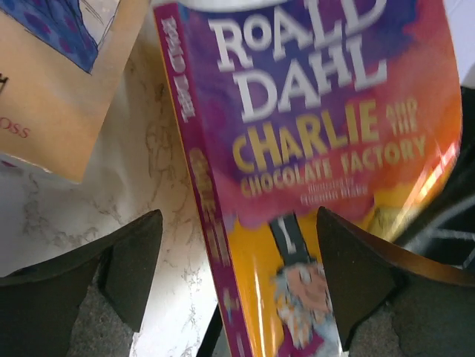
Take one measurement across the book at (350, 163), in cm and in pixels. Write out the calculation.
Real size ≈ 12.8 cm
Opposite edges: (194, 189), (458, 146)
Size in the image = √((458 - 194)² + (189 - 146)²) = 267 px
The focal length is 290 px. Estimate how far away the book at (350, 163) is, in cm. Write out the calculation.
Depth = focal length × real size / size in the image = 290 × 12.8 / 267 = 13.9 cm
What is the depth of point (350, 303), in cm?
10.2
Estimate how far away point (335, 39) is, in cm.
13.2
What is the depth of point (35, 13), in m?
0.09
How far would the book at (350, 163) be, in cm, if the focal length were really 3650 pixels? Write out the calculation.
Depth = focal length × real size / size in the image = 3650 × 12.8 / 267 = 175.0 cm
